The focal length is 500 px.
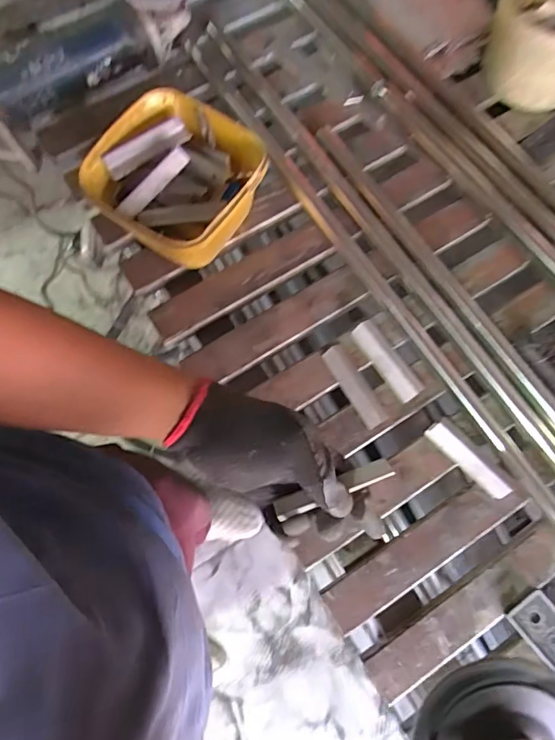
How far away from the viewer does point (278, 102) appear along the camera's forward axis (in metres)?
0.684

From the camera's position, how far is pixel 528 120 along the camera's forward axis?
0.666m

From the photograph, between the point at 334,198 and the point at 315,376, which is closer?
the point at 315,376

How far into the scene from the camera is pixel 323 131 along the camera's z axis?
0.661m

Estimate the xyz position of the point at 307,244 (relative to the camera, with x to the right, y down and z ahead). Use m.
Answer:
(0.039, -0.161, 0.641)

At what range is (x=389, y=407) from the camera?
1.893ft

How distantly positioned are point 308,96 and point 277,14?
0.449 ft

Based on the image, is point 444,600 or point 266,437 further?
point 444,600

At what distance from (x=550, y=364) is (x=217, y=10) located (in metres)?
0.672

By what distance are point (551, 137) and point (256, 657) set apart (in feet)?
4.230

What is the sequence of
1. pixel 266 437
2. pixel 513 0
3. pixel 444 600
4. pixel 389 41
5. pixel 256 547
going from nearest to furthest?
pixel 266 437 → pixel 444 600 → pixel 513 0 → pixel 389 41 → pixel 256 547

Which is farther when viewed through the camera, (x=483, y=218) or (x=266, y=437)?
(x=483, y=218)

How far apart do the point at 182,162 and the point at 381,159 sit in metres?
0.262

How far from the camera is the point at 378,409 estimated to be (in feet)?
1.897

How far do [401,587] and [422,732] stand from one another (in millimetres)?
280

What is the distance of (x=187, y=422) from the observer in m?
0.391

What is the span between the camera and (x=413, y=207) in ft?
2.116

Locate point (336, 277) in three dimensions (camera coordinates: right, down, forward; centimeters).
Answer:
(7.5, -11.5, 62.0)

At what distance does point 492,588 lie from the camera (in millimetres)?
515

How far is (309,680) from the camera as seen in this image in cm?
126.8

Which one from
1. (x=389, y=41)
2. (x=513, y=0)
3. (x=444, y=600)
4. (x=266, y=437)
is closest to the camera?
(x=266, y=437)

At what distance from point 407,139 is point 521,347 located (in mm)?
311

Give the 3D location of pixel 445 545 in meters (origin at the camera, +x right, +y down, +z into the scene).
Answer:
(0.183, 0.190, 0.529)
